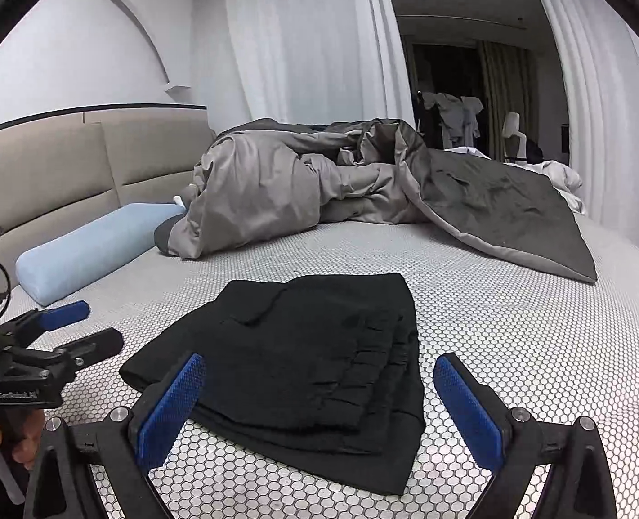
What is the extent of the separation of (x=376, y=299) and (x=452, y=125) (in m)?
3.064

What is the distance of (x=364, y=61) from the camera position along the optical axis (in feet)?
4.278

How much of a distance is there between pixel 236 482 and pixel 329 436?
90mm

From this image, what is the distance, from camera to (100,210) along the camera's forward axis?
0.949 metres

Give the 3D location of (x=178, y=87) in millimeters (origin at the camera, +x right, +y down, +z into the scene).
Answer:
(-953, -1203, 1438)

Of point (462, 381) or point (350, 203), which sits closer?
point (462, 381)

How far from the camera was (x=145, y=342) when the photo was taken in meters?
0.355

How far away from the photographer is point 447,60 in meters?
2.482

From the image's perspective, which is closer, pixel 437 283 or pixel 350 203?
pixel 437 283

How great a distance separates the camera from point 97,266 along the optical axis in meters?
0.631

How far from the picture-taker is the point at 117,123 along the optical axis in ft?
3.313

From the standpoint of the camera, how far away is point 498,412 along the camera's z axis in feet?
0.208

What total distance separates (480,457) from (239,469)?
200 millimetres

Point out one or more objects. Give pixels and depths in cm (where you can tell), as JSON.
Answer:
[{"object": "white honeycomb-patterned mattress cover", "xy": [532, 328], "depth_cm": 28.1}, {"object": "crumpled grey duvet", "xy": [307, 185], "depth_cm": 73.2}, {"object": "pale blue bolster pillow", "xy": [91, 248], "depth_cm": 63.6}, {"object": "beige padded headboard", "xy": [60, 171]}, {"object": "black folded fabric pants", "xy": [307, 364], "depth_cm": 25.1}]

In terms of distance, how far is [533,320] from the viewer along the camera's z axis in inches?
11.59

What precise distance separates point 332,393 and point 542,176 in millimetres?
1043

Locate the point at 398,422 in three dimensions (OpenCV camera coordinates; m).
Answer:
(0.062, 0.125, 0.181)

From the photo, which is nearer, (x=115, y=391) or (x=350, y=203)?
(x=115, y=391)
